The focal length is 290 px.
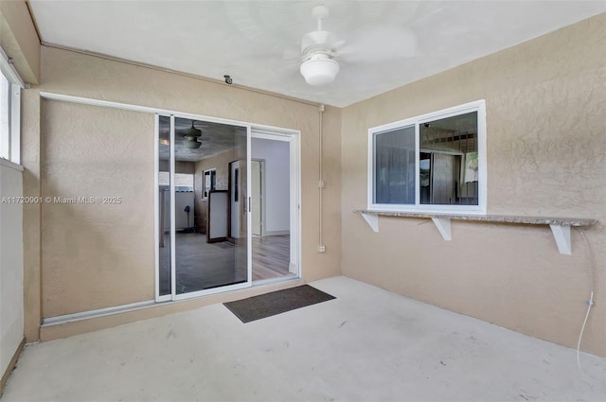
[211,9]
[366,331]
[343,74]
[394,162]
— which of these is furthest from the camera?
[394,162]

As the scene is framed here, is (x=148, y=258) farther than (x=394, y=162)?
No

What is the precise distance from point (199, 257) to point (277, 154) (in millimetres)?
5076

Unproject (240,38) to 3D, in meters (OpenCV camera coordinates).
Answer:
(-0.51, -1.34, 2.36)

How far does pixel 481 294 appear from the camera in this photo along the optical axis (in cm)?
272

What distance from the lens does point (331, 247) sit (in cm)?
421

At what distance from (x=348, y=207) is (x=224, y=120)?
207 centimetres

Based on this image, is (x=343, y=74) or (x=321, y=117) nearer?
(x=343, y=74)

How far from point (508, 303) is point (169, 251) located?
3259mm

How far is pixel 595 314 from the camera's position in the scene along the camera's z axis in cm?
211

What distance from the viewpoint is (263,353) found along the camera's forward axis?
7.14 ft

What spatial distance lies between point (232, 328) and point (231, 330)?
0.12 ft

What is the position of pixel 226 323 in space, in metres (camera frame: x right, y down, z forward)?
(-0.72, 1.15, 2.70)

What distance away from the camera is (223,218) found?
11.6 feet

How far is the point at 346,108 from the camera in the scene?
4227mm

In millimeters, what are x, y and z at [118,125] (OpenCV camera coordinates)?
(-1748, -719, 2717)

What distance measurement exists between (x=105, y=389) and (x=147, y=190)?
5.55 feet

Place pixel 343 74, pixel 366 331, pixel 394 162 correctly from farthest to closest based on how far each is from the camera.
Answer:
pixel 394 162
pixel 343 74
pixel 366 331

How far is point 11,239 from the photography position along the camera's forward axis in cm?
205

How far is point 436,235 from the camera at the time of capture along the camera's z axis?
10.2ft

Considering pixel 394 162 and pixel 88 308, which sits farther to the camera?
pixel 394 162

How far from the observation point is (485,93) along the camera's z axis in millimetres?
2695

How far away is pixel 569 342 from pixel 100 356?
3568 millimetres
